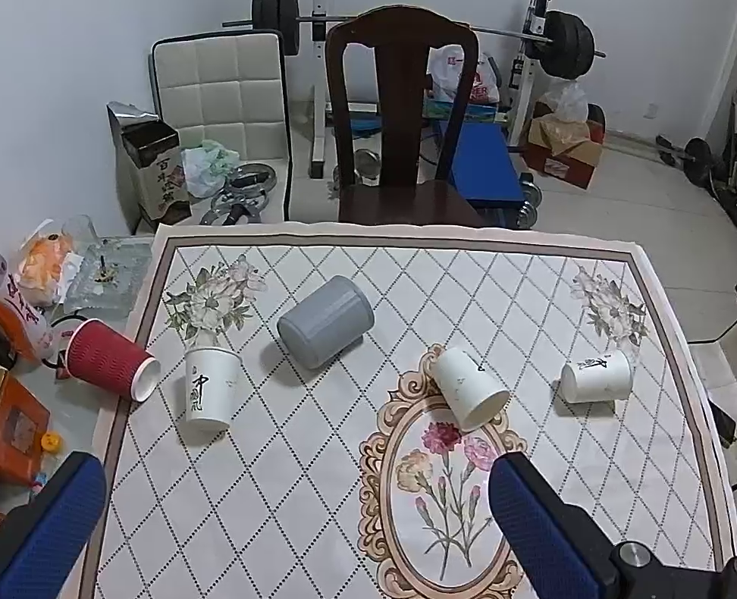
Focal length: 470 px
how far apart the grey cup at (326, 321) and the patterned tablecloth at (292, 525)
Measure in inches. Digits only.
9.6

So how far away from us is the grey cup at (326, 321) in this picture? Measure in inches. Digits only.
21.8

Say how much deeper the dark wooden chair at (398, 116) sits than the white paper cup at (470, 387). Measure in inches. Digits only.
27.9

Which one is closer up, the surface at (279, 25) or the surface at (624, 472)?
surface at (624, 472)

how far between the red cup at (110, 359) and the surface at (279, 25)
Measure in inches. Digits only.
63.4

